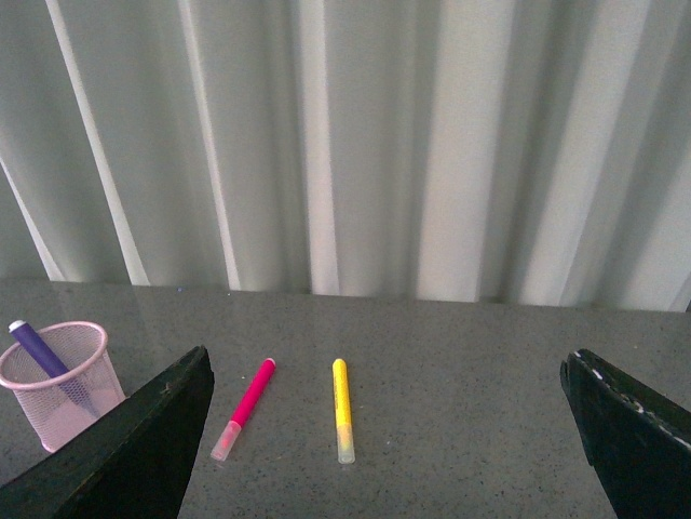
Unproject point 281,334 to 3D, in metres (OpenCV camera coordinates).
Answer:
(-0.086, 0.092, 0.572)

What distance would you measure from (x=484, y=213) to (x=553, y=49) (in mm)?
203

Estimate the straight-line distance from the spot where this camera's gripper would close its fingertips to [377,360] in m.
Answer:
0.43

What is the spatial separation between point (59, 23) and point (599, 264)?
751 mm

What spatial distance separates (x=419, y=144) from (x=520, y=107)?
0.422 feet

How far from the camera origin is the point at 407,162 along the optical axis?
1.887ft

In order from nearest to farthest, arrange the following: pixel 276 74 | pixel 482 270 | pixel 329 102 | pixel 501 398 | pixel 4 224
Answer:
pixel 501 398
pixel 329 102
pixel 276 74
pixel 482 270
pixel 4 224

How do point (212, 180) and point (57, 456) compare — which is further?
point (212, 180)

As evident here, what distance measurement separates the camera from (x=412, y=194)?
0.59 m

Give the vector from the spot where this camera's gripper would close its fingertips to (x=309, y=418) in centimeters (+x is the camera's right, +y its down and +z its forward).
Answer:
(-4.6, 13.7, 34.5)

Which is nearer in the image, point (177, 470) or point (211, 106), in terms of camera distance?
point (177, 470)

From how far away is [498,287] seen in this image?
26.03 inches

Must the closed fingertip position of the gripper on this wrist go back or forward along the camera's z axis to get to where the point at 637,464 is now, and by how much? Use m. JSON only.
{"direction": "back", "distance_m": 0.024}

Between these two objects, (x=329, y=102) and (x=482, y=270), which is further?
(x=482, y=270)

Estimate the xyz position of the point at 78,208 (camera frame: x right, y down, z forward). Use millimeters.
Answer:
(-411, -87, 655)

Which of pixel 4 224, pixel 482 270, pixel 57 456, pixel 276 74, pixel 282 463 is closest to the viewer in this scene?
pixel 57 456

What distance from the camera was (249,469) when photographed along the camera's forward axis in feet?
1.29

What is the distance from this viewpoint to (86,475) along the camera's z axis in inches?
2.42

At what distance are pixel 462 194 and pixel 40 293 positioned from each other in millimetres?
652

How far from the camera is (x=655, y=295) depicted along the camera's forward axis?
608mm

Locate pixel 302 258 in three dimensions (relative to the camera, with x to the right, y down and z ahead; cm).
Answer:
(-6.7, -1.0, 67.4)

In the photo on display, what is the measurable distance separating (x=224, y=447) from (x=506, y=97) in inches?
19.36

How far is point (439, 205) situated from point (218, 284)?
0.39 meters

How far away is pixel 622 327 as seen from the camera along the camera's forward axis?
57.2cm

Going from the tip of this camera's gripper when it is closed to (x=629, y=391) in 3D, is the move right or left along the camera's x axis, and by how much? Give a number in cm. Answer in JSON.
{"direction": "right", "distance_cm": 4.5}

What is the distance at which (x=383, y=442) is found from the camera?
418 millimetres

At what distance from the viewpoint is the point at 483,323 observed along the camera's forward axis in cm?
58.3
